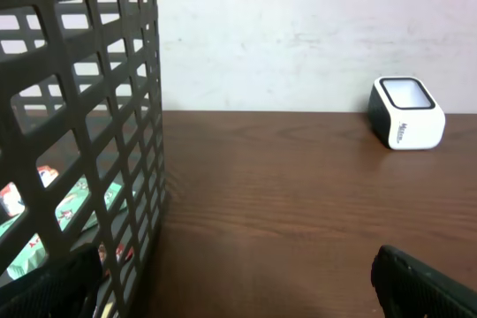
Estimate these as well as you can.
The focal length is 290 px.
| the white barcode scanner from gripper fingertips (mm) | 449 |
